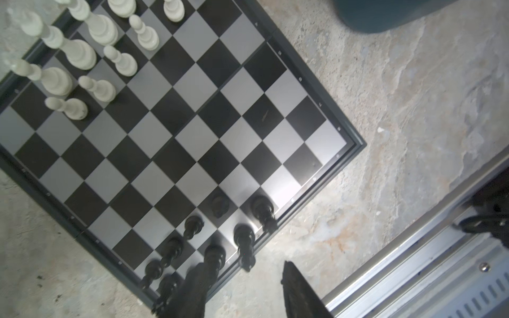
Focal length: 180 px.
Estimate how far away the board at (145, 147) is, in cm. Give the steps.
True size ~ 24.7 cm
Edges: (65, 226), (272, 22)
Size in the image = sqrt((272 - 65)**2 + (226 - 22)**2) = 291 px
Depth = focal length * true size / size in the image = 180 * 24.7 / 291 = 15.3 cm
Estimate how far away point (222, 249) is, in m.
0.169
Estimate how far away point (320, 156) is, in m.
0.165
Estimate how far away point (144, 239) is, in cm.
16.5
